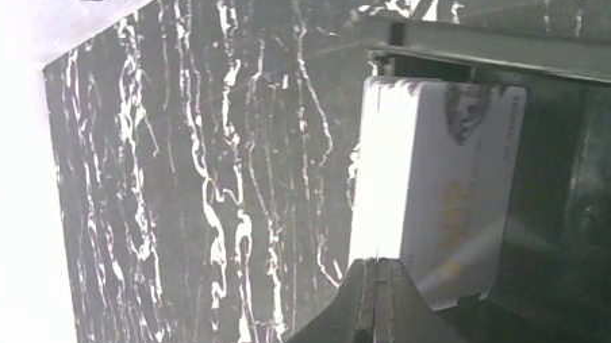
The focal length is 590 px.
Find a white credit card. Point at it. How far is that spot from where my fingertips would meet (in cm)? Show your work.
Where the fingertips would meet: pixel (377, 270), depth: about 14.9 cm
White credit card: pixel (437, 124), depth: about 20.7 cm
Ahead = object depth - fingertip depth = 20.7 - 14.9 = 5.8 cm
Right of the fingertips: about 2.0 cm
Down from the fingertips: about -4.4 cm
Straight-line distance = sqrt(ahead^2 + right^2 + down^2) = sqrt(5.8^2 + 2.0^2 + (-4.4)^2) = 7.5 cm
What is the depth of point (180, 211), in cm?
46.9
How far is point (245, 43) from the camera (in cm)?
37.5
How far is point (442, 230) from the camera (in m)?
0.223
